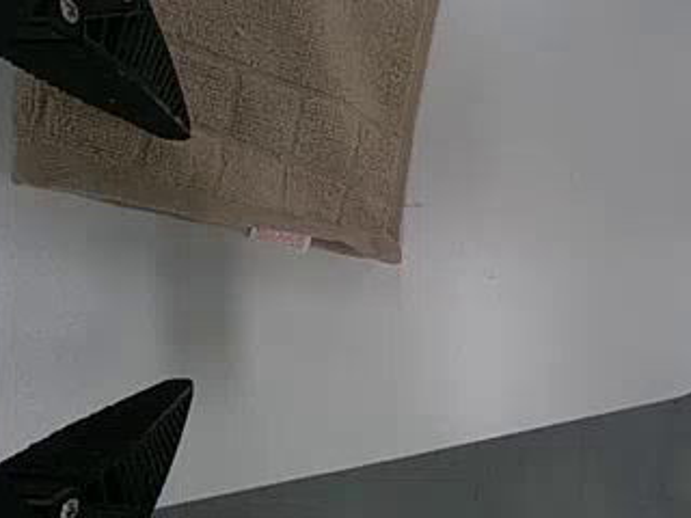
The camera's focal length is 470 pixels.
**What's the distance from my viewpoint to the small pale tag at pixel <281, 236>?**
Close to 0.221 m.

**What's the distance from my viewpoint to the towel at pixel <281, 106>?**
Close to 0.216 m.

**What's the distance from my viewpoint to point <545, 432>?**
Close to 1.357 m.

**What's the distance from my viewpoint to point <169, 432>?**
Close to 0.156 m.

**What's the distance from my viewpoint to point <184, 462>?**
Close to 0.216 m.

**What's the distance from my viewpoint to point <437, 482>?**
Close to 1.237 m.

